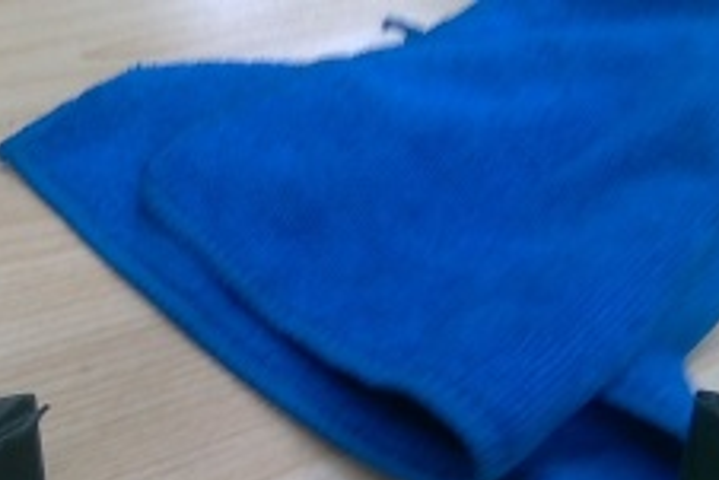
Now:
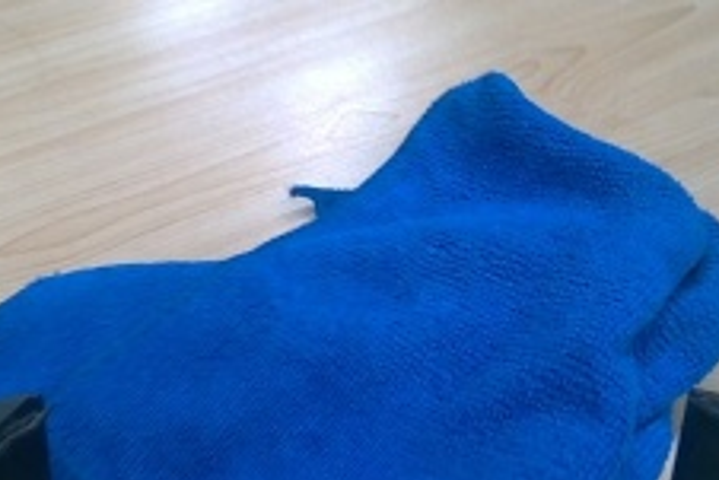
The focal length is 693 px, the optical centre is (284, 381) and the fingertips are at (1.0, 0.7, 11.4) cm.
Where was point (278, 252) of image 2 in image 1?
[377, 57]
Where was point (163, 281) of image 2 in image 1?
[261, 74]
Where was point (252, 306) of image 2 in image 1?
[353, 89]
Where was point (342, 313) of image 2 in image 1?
[444, 100]
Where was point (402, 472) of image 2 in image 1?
[499, 236]
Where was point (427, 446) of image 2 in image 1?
[524, 216]
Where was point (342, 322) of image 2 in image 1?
[444, 107]
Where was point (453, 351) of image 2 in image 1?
[557, 131]
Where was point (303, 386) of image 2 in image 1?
[406, 156]
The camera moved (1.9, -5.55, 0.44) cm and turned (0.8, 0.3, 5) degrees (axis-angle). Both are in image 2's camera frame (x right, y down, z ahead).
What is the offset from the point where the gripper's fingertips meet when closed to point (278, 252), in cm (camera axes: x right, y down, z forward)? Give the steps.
Match in image 1: (377, 57)
Lens distortion: small
Corrected for the turn = (377, 57) rotated by (-0.8, -0.3, -5) degrees = (345, 62)
Parallax in y = 62 - 252 = -190 px
Pixels from centre = 62 - 381 = -319 px
Depth = (focal length * move down - pixels from centre * move ahead) / parallax = (693 * (-5.55) - (-319) * 0.44) / (-190) = (-3846.15 - (-140.36)) / (-190) = -3705.79 / (-190) = 19.5 cm
Right of the camera = (x - centre x) * depth / focal length = (278 - 284) * 19.5 / 693 = -0.2 cm
Down from the camera = (y - centre y) * depth / focal length = (252 - 381) * 19.5 / 693 = -3.6 cm
Offset = (right, down, depth) - fingertips = (-0.2, -3.6, 19.5) - (1.0, 0.7, 11.4) = (-1.2, -4.3, 8.1) cm
Is that point where the fingertips would close? no
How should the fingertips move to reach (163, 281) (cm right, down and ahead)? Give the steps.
Match in image 1: (261, 74)
Lens distortion: small
Corrected for the turn = (261, 74) rotated by (-0.8, -0.3, -5) degrees = (231, 89)
Parallax in y = 89 - 281 = -192 px
Pixels from centre = 89 - 381 = -292 px
Depth = (focal length * move down - pixels from centre * move ahead) / parallax = (693 * (-5.55) - (-292) * 0.44) / (-192) = (-3846.15 - (-128.48)) / (-192) = -3717.67 / (-192) = 19.4 cm
Right of the camera = (x - centre x) * depth / focal length = (163 - 284) * 19.4 / 693 = -3.4 cm
Down from the camera = (y - centre y) * depth / focal length = (281 - 381) * 19.4 / 693 = -2.8 cm
Offset = (right, down, depth) - fingertips = (-3.4, -2.8, 19.4) - (1.0, 0.7, 11.4) = (-4.4, -3.5, 8.0) cm
Is that point where the fingertips would close? no
